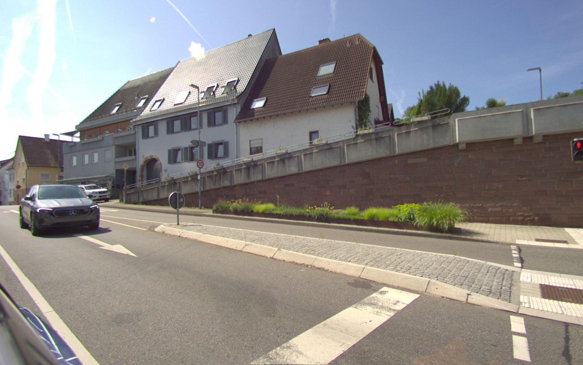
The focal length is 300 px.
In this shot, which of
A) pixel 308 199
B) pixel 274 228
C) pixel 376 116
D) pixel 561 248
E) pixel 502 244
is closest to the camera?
pixel 561 248

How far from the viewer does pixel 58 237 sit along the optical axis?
9060mm

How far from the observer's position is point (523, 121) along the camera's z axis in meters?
11.6

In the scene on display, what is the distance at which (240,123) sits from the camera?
24.6 meters

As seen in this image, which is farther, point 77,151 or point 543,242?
point 77,151

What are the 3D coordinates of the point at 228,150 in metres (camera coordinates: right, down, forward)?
(-4.95, -2.51, 25.47)

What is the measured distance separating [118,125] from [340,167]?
3002 centimetres

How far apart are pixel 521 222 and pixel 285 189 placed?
36.1 feet

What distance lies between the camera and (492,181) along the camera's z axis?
12.4 m

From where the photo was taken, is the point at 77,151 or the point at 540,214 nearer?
the point at 540,214

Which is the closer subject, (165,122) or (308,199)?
(308,199)

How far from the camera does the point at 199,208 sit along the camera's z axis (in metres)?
21.1

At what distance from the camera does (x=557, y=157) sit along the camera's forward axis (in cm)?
1139

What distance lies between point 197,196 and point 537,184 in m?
18.7

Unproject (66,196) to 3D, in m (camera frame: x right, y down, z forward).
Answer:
(-7.95, 0.55, 10.94)

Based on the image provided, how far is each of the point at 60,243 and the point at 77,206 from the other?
107 inches

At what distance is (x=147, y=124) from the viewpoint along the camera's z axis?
30.6 metres

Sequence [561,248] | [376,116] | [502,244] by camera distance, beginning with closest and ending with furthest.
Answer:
[561,248], [502,244], [376,116]

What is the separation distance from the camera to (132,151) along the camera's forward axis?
1346 inches

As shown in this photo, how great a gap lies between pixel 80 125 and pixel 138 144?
1339 cm

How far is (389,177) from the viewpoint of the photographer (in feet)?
47.9

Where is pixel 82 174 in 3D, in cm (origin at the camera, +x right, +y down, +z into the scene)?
(-2426, -84, 3589)

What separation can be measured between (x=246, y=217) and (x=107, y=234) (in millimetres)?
6717
